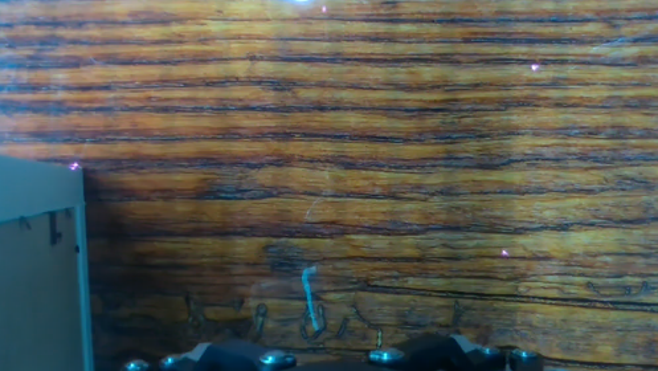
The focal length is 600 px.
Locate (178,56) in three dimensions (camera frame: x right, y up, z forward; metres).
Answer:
(-0.106, 0.091, 0.424)

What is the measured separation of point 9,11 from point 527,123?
1.223 ft

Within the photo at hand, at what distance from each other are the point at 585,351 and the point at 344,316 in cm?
17.2

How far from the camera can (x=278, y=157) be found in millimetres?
424

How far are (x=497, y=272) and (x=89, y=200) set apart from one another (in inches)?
11.48

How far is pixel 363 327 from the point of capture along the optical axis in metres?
0.425

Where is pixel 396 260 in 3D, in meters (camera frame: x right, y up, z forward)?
(0.048, -0.053, 0.424)

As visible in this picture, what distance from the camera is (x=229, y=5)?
423 millimetres

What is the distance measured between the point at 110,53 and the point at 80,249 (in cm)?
13.7

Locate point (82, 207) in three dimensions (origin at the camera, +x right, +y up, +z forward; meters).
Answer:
(-0.167, -0.015, 0.413)

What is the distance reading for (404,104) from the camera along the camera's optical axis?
0.424 m

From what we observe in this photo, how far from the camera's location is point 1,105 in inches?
16.70

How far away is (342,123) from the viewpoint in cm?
42.4

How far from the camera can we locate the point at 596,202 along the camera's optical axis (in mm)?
423

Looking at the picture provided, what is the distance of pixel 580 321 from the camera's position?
0.423 meters

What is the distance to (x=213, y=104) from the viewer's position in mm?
424

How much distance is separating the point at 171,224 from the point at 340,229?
0.119m

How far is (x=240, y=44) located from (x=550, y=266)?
0.270m
